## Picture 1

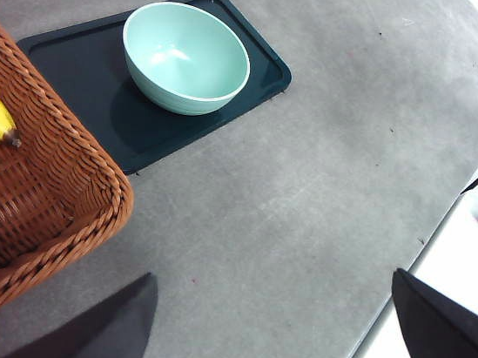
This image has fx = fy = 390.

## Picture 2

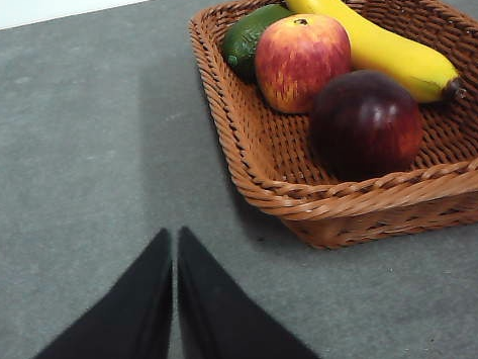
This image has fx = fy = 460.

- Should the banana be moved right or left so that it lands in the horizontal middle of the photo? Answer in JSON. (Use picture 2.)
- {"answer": "left"}
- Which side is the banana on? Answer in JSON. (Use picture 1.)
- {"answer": "left"}
